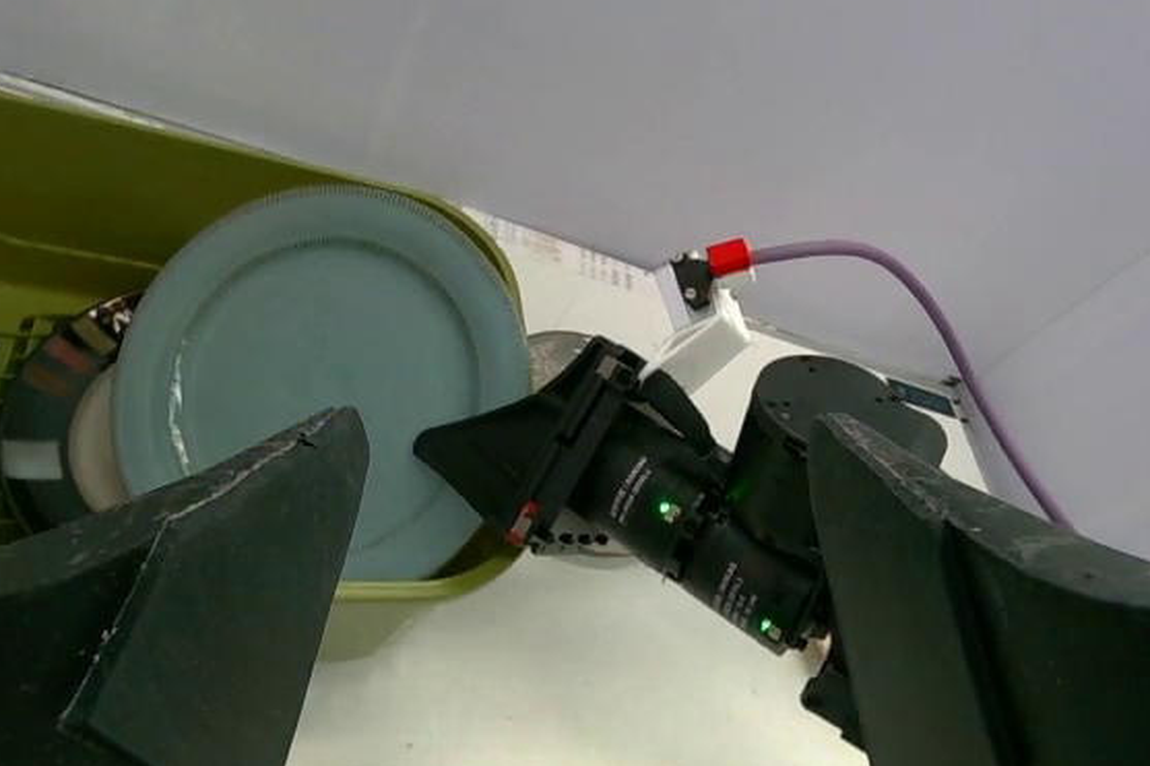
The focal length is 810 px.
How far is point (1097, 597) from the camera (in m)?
0.063
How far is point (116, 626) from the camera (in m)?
0.077
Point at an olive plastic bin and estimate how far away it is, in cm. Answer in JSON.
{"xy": [83, 201], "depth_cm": 49.1}
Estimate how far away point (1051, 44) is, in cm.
71.1
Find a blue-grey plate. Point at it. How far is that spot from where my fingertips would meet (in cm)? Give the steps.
Where the fingertips would meet: pixel (582, 429), depth ~ 14.9 cm
Blue-grey plate: pixel (323, 298), depth ~ 40.0 cm
Forward = object depth - fingertip depth = 40.0 - 14.9 = 25.1 cm
Right of the fingertips ~ -13.8 cm
Down from the fingertips ~ -3.7 cm
Total distance = sqrt(forward**2 + right**2 + down**2) = sqrt(25.1**2 + (-13.8)**2 + (-3.7)**2) = 28.9 cm
